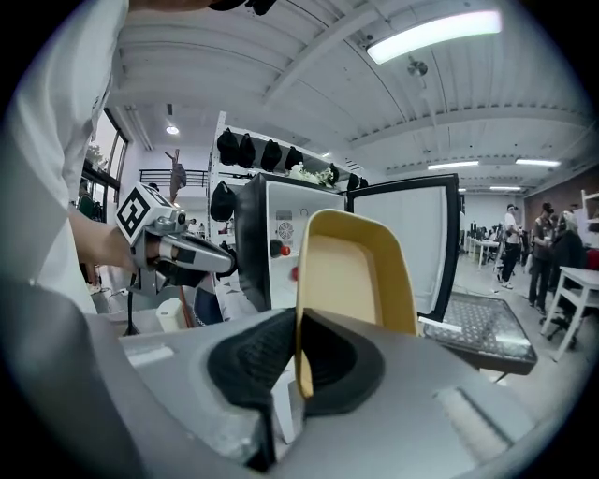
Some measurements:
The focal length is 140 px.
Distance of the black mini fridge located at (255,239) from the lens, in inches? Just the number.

17.3

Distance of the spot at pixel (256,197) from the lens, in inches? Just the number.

15.8

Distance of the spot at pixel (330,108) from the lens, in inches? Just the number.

67.8

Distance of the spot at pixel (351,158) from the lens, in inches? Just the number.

110.2

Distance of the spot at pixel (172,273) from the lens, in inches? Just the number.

7.4

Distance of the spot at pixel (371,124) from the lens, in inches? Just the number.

78.0

